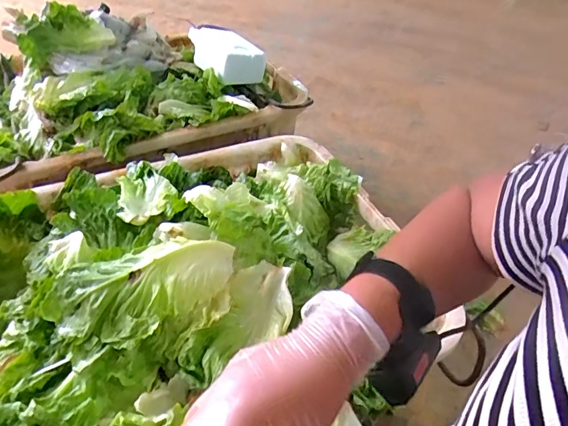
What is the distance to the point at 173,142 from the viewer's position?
768 mm

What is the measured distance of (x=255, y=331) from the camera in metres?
0.468

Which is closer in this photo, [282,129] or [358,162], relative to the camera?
[282,129]

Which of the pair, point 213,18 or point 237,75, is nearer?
point 237,75

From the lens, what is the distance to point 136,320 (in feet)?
1.457

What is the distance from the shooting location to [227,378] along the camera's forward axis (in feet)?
0.881

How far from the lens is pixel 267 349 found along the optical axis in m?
0.284

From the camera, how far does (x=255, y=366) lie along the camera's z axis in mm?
269

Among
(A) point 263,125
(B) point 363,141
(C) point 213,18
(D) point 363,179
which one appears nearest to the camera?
(A) point 263,125

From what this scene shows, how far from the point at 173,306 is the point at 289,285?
13.3 cm

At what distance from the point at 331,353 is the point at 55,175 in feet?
1.998

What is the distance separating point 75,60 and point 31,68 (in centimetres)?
11.2

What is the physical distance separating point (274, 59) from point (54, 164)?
1.150m

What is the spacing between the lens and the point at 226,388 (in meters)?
0.263

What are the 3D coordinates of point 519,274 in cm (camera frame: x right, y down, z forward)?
(15.7, 4.1, 27.9)

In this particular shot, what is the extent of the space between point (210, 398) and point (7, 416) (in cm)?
27.6

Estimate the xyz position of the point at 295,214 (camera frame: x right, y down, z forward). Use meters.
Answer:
(0.018, 0.002, 0.643)

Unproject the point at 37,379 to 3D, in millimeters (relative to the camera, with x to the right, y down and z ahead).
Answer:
(-251, 169, 424)

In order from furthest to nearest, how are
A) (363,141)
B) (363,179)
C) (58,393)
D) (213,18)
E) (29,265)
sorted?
(213,18)
(363,141)
(363,179)
(29,265)
(58,393)

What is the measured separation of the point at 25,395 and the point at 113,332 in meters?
0.096

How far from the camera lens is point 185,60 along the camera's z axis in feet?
3.174

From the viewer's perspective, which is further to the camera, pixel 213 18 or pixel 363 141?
pixel 213 18

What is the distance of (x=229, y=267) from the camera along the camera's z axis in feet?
1.558
